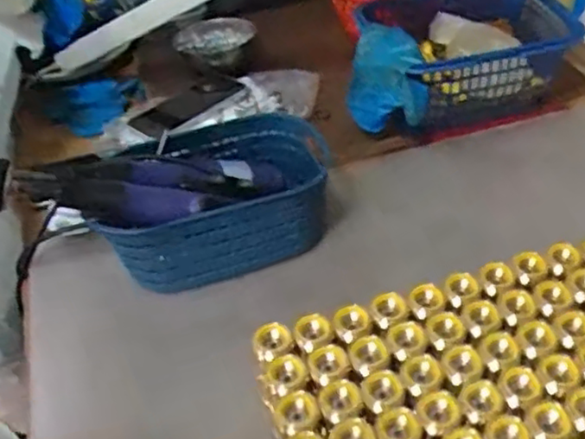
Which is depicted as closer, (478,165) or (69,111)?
(478,165)

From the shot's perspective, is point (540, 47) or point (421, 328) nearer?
point (421, 328)

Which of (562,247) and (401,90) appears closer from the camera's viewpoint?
(562,247)

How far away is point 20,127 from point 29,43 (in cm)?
11.2

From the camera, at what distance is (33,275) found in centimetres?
70.0

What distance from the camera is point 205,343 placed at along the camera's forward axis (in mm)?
709

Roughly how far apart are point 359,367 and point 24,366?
1.449 ft

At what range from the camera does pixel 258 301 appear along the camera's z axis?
2.187 ft

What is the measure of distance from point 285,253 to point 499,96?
1.080 ft

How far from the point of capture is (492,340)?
49.4 cm

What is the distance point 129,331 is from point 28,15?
1.480ft

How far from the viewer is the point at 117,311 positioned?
71.0 centimetres

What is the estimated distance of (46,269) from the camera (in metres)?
0.696

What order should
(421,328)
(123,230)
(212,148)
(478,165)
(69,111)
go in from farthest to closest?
(69,111)
(478,165)
(212,148)
(123,230)
(421,328)

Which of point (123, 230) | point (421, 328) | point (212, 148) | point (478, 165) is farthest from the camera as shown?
point (478, 165)

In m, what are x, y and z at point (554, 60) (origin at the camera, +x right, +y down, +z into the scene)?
(0.303, -0.183, 0.744)

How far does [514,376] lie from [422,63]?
37.1 cm

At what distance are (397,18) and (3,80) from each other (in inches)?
20.20

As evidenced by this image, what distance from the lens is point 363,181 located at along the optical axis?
2.545 feet

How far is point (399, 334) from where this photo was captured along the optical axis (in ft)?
1.656

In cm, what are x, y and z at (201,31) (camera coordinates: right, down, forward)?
(-12.9, -26.7, 94.4)

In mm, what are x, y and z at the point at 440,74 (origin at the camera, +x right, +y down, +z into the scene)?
(162, -159, 712)

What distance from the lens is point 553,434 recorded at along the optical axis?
0.440 meters
